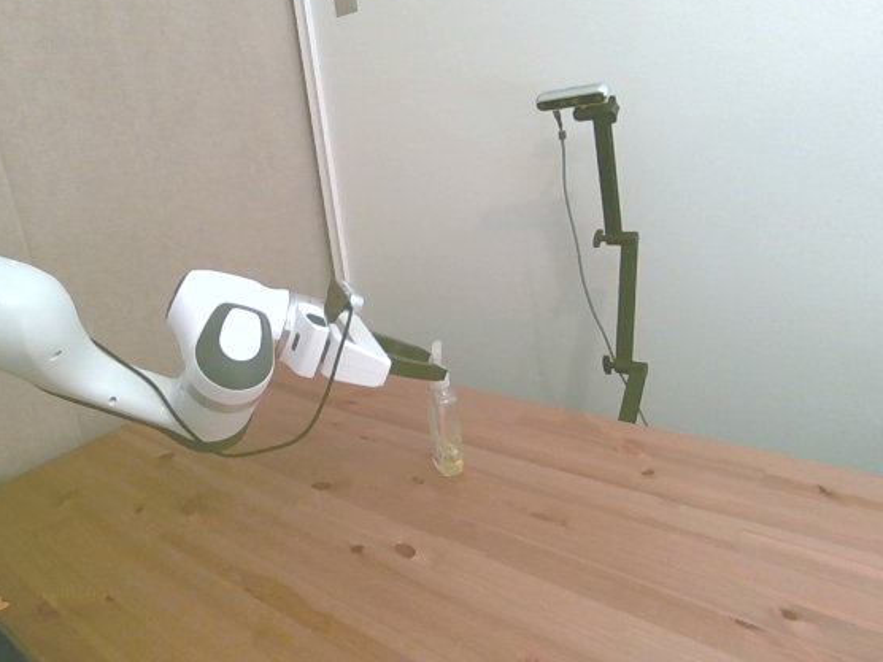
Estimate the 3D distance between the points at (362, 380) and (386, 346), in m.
0.14
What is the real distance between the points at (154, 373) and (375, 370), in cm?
25.3
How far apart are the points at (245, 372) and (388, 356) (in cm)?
20.6
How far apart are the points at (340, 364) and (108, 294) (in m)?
0.28
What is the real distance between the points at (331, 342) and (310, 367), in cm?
3.7
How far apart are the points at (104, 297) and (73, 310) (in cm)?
2.5
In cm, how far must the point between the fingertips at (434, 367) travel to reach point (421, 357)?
3.0
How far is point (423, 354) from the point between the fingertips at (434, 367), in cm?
3.0
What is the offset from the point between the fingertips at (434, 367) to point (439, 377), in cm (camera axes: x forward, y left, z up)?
-3.5, -0.3, -0.8
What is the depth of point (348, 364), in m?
0.72
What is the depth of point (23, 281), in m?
0.49
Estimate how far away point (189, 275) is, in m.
0.73
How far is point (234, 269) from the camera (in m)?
0.66
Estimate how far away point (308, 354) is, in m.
0.72
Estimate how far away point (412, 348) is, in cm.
86.8
